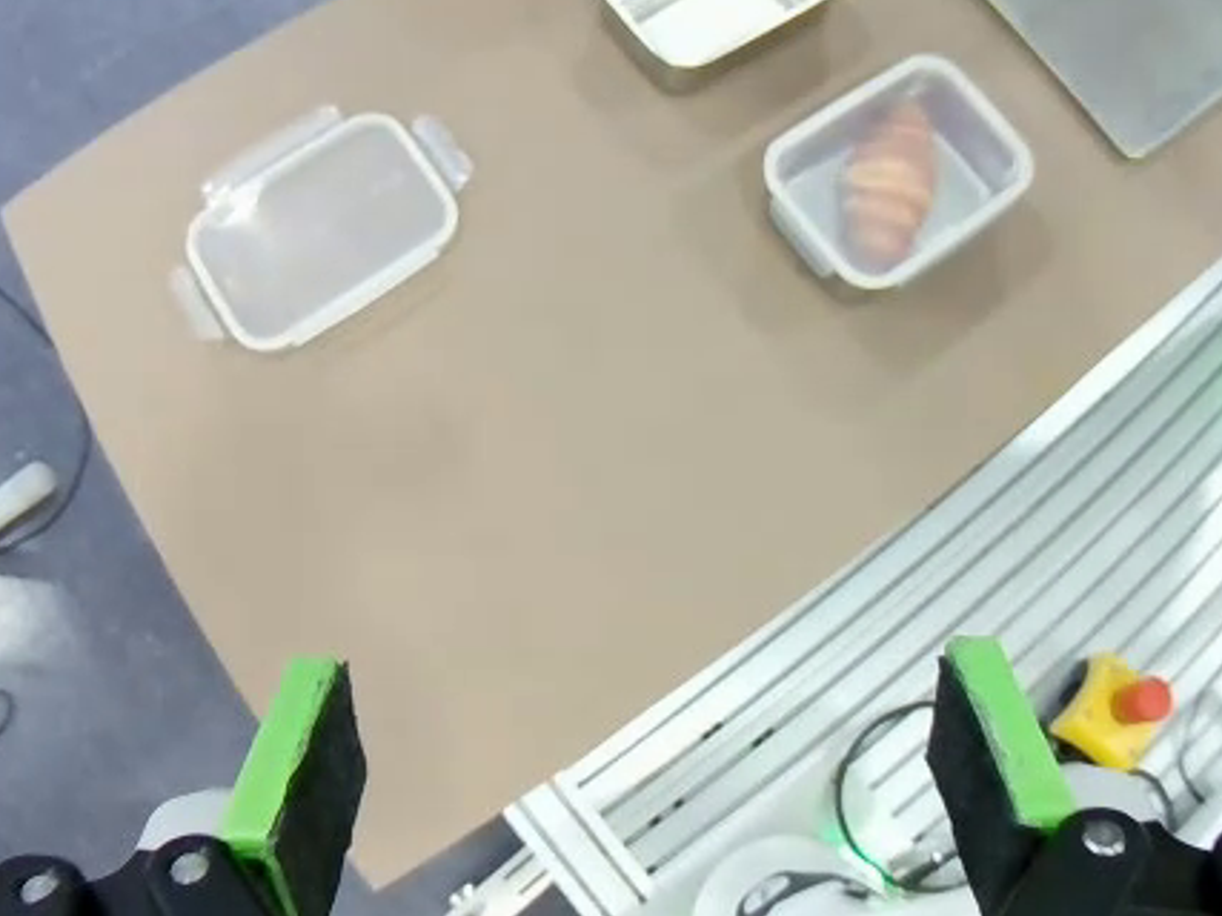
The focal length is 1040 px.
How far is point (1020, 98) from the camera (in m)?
0.818
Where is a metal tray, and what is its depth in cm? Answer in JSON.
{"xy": [1134, 7], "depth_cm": 86.2}
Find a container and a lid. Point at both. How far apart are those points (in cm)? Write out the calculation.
Container: pixel (985, 164), depth: about 77.1 cm
Lid: pixel (339, 207), depth: about 73.3 cm
Difference across the image: about 49.3 cm
Depth difference = 77.1 - 73.3 = 3.8 cm
Distance = sqrt(difference across the image^2 + depth difference^2) = sqrt(49.3^2 + 3.8^2) = 49.4 cm
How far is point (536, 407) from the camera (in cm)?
71.0
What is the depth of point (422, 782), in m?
0.632
